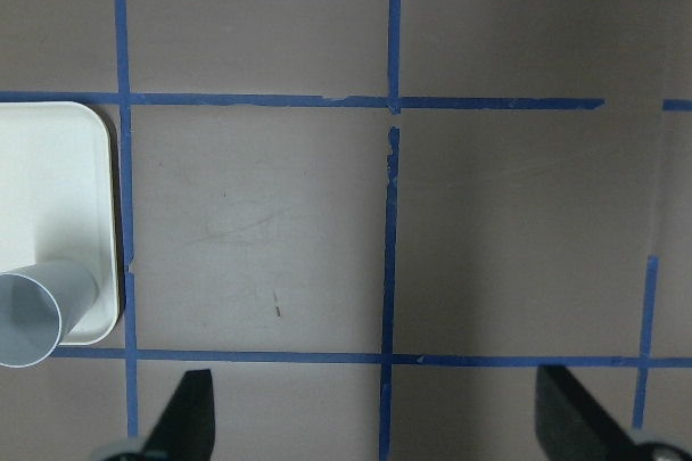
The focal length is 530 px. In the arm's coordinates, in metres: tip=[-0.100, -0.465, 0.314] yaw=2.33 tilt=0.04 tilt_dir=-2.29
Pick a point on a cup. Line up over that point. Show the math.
Cup: pixel (23, 310)
Spot straight below the gripper: (348, 225)
Gap right in the picture ~ -0.288 m
Gap up in the picture ~ -0.065 m
Picture right, in the arm's axes = (cos(yaw), sin(yaw)) = (cos(2.33), sin(2.33)) = (-0.688, 0.725)
Picture up, in the arm's axes = (-sin(yaw), cos(yaw)) = (-0.725, -0.688)
Move = gap right * picture right + gap up * picture up = -0.288 * (-0.688, 0.725) + (-0.065) * (-0.725, -0.688) = (0.245, -0.164) m
Goal = tip + move = (-0.100, -0.465) + (0.245, -0.164) = (0.145, -0.629) m
Length of the move = sqrt(0.245**2 + (-0.164)**2) = 0.295 m
Already lined up (within 0.02 m)? 0.295 >= 0.02, so no
